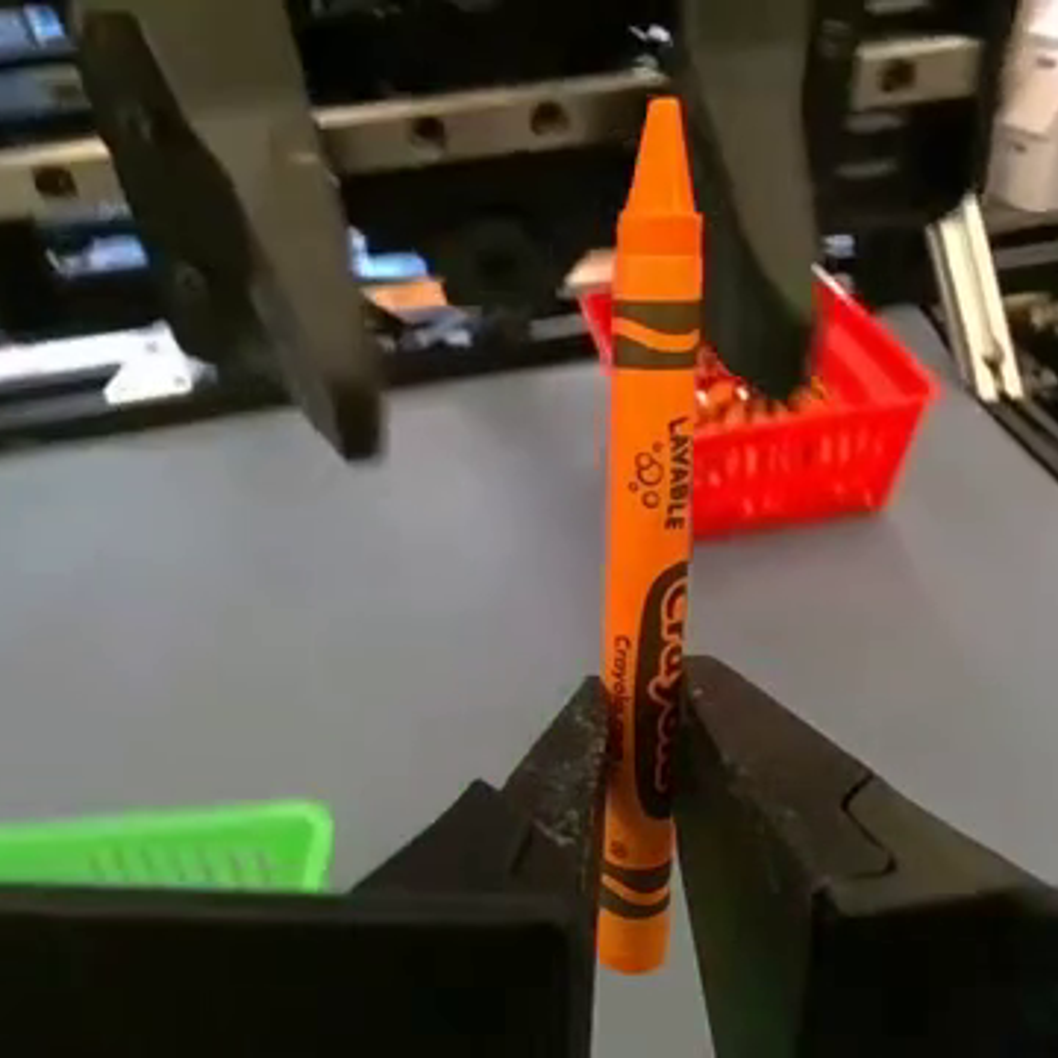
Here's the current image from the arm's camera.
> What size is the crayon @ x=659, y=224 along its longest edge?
0.087m
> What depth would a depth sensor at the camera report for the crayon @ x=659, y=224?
0.082m
